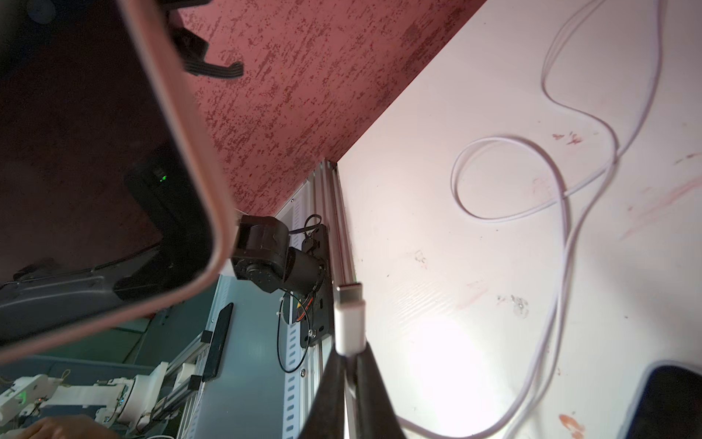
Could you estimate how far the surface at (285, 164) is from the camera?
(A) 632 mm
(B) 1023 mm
A
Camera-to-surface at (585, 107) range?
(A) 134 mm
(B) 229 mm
B
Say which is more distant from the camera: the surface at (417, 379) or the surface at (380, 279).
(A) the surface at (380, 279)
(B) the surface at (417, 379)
A
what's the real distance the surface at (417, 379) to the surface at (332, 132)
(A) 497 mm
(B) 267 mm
A
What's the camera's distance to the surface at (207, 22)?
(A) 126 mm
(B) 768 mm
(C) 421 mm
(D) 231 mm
C
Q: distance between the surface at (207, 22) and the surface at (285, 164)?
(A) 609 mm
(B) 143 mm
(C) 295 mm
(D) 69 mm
C
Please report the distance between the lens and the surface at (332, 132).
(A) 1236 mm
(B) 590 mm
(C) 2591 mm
B
